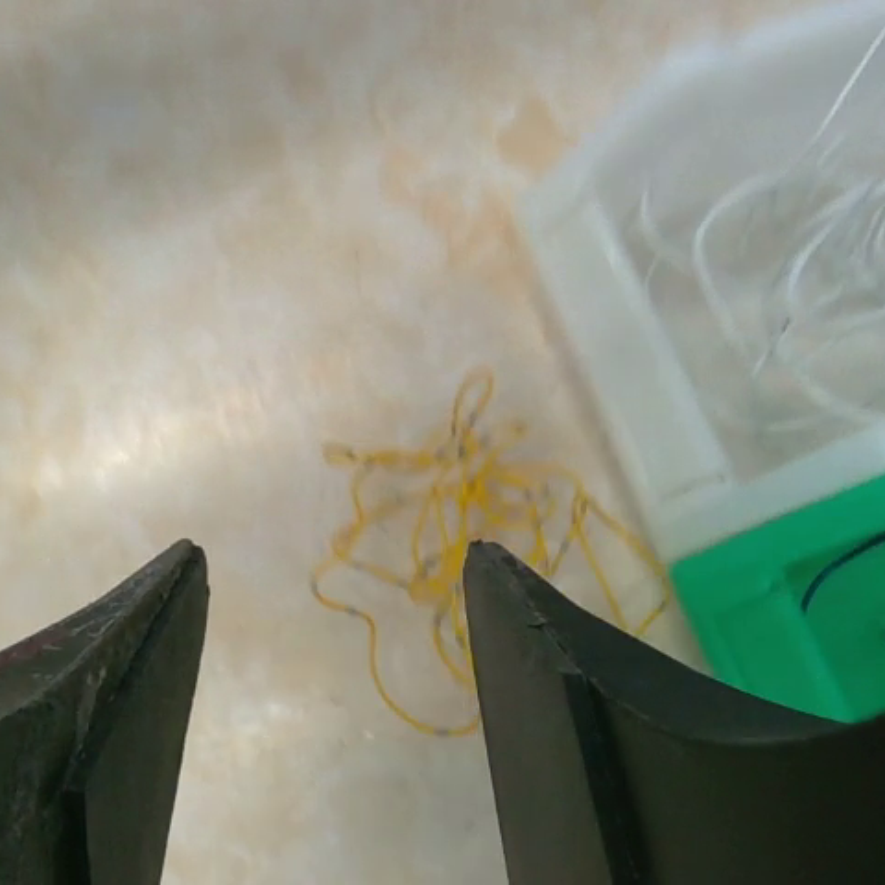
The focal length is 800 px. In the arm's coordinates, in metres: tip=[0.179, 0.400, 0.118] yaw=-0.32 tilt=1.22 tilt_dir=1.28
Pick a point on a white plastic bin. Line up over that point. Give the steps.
White plastic bin: at (719, 480)
Going straight down, the gripper lands at: (376, 631)
Offset right in the image ≈ 0.093 m
Offset up in the image ≈ 0.031 m
Image right, in the arm's axes = (cos(yaw), sin(yaw)) = (cos(-0.32), sin(-0.32)) = (0.949, -0.315)
Image up, in the arm's axes = (-sin(yaw), cos(yaw)) = (0.315, 0.949)
Move = offset right × image right + offset up × image up = 0.093 × (0.949, -0.315) + 0.031 × (0.315, 0.949) = (0.098, 0.000) m
New position = tip + move = (0.179, 0.400) + (0.098, 0.000) = (0.277, 0.400) m
Length of the move = √(0.098² + 0.000²) = 0.098 m
Lined up before the move (within 0.02 m)? 0.098 ≥ 0.02, so no
